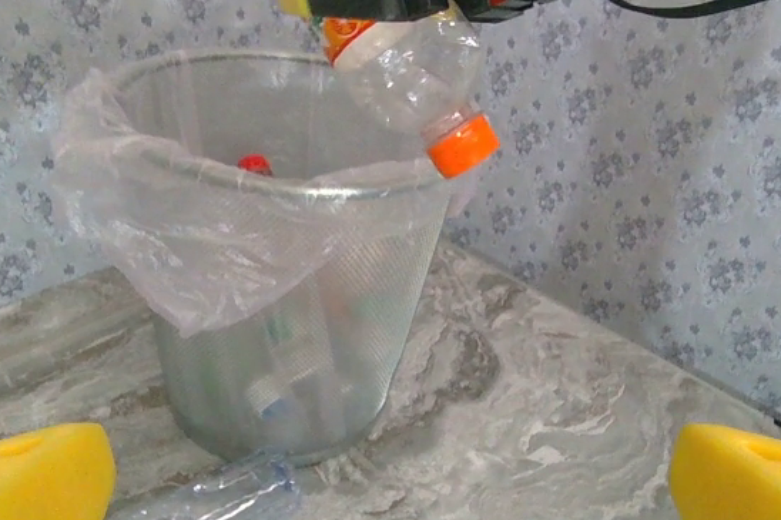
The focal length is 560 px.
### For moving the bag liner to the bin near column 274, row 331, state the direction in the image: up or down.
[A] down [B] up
[A]

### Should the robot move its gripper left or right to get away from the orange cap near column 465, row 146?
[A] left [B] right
[A]

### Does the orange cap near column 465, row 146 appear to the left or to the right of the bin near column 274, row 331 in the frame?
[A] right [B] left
[A]

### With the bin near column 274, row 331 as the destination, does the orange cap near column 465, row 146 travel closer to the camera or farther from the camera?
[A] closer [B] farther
[B]

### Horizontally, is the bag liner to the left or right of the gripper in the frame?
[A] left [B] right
[A]

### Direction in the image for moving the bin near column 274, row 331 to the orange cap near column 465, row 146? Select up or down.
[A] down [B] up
[B]

